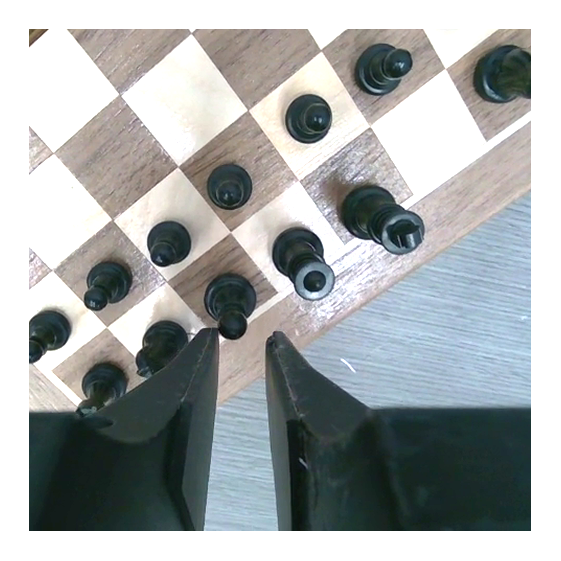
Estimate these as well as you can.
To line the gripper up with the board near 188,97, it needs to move 0.017 m left.
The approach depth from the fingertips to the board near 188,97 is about 0.063 m.
